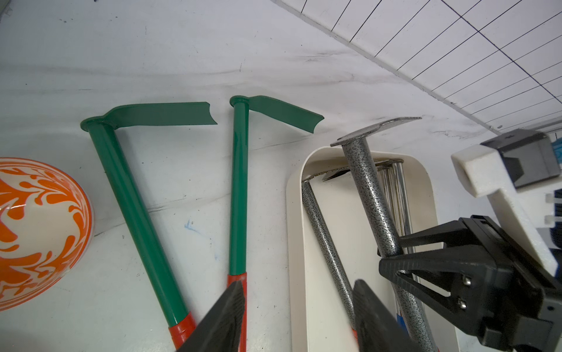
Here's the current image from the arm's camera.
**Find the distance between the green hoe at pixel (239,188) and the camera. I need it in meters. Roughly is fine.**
approx. 0.27 meters

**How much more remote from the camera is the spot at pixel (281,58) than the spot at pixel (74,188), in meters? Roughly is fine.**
approx. 0.18 meters

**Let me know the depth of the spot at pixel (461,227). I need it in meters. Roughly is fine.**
approx. 0.18 meters

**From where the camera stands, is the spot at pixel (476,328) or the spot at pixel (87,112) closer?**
the spot at pixel (476,328)

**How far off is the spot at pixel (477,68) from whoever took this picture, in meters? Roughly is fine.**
approx. 0.48 meters

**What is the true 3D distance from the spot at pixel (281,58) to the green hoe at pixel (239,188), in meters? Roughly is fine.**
approx. 0.24 meters

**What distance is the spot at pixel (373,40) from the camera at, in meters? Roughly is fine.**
approx. 0.46 meters

